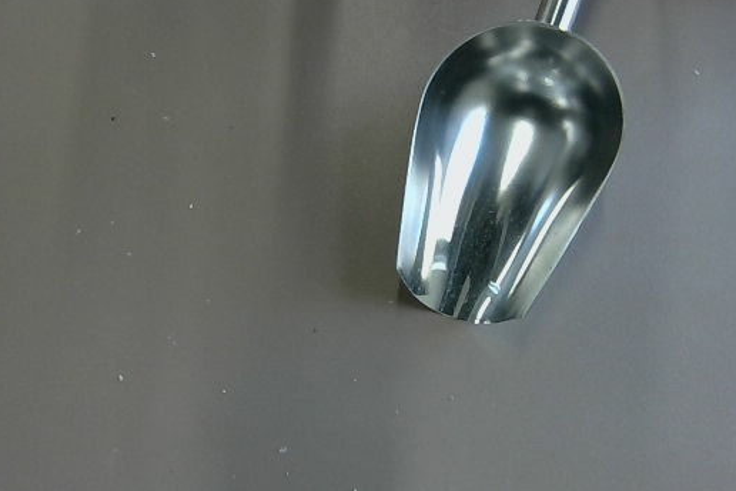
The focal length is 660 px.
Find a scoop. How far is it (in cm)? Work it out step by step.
Pixel: (519, 116)
Edge pixels: (425, 92), (620, 125)
Size in pixels = √((620 - 425)² + (125 - 92)²) = 198 px
True size ≈ 9.4 cm
Depth = focal length × true size / size in pixels = 660 × 9.4 / 198 = 31.3 cm
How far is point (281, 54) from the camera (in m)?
0.369
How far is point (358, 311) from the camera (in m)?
0.344
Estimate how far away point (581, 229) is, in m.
0.339
